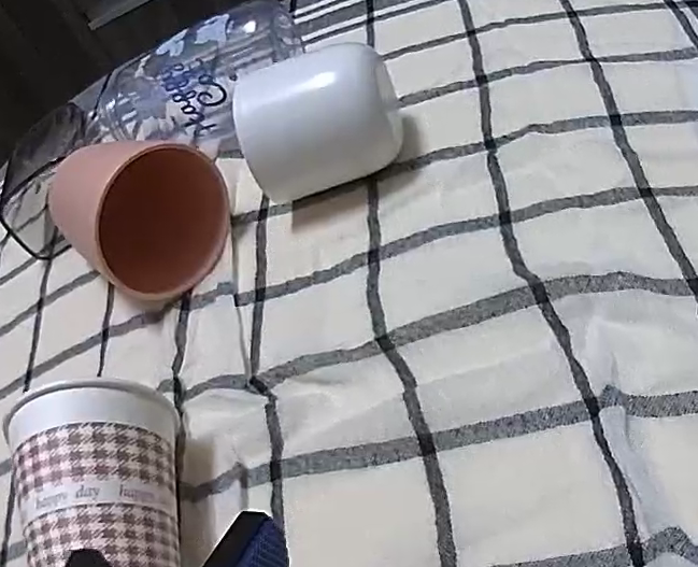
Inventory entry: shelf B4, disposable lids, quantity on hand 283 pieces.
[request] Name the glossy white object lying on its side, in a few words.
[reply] A white cup
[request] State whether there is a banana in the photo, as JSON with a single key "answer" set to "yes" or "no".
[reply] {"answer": "no"}
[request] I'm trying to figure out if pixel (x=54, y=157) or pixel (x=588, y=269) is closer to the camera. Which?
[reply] pixel (x=588, y=269)
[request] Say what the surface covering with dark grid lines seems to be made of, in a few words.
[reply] Woven fabric
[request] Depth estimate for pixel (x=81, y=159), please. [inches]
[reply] 13
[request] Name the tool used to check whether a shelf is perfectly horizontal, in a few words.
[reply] A spirit level
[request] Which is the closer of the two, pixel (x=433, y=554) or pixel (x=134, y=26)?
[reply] pixel (x=433, y=554)
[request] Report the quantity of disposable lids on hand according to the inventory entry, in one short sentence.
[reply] There are 283 pieces of disposable lids on hand.
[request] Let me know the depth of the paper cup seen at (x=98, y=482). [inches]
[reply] 8
